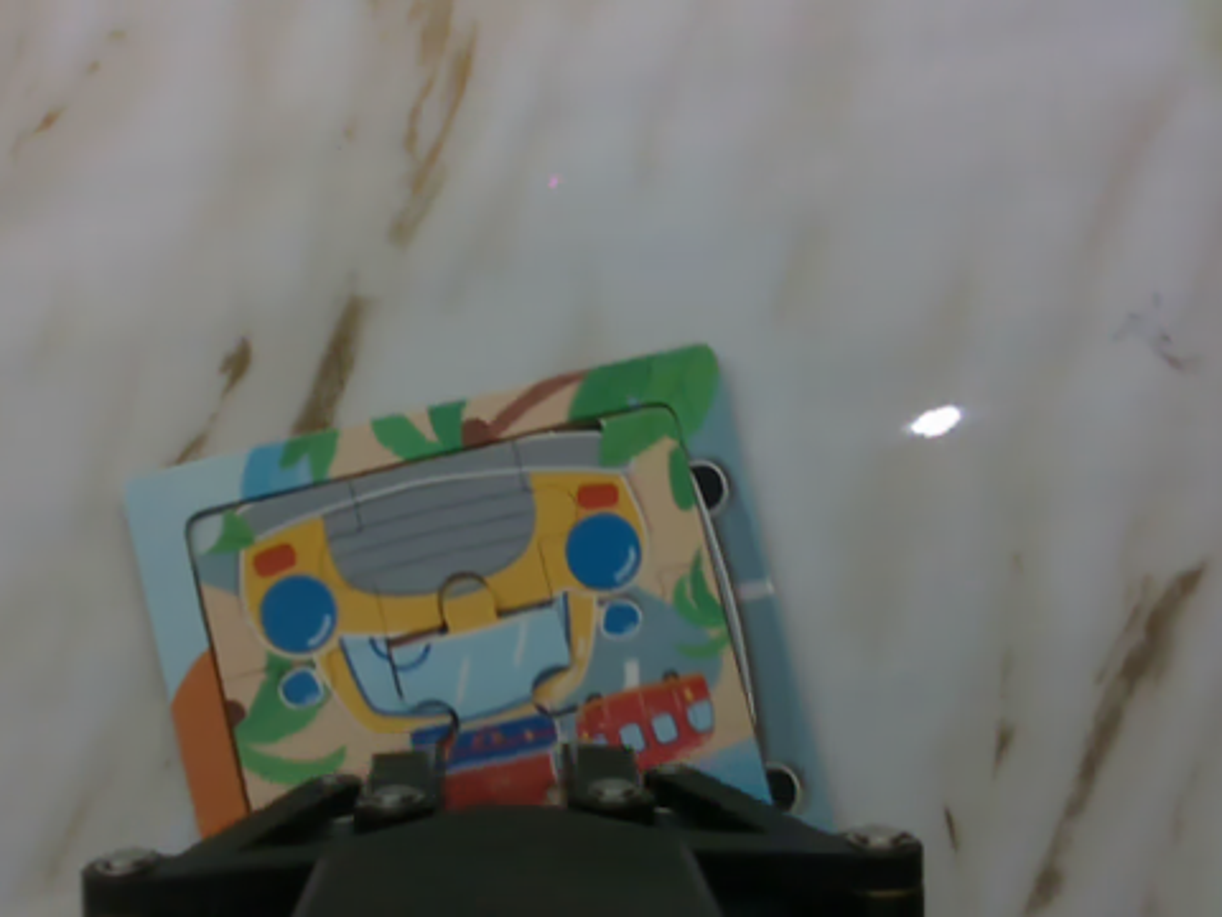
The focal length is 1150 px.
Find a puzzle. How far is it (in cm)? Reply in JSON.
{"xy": [441, 576], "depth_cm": 27.6}
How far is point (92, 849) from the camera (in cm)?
27.6
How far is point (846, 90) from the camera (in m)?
0.288
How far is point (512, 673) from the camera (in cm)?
27.5
